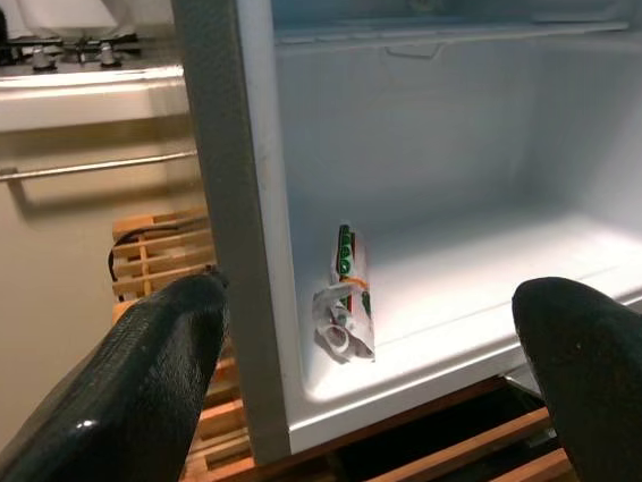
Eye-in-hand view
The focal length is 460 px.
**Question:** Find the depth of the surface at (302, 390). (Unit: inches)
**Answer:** 10.5

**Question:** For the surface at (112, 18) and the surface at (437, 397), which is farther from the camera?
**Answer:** surface at (112, 18)

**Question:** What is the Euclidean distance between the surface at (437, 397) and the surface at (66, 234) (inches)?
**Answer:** 19.8

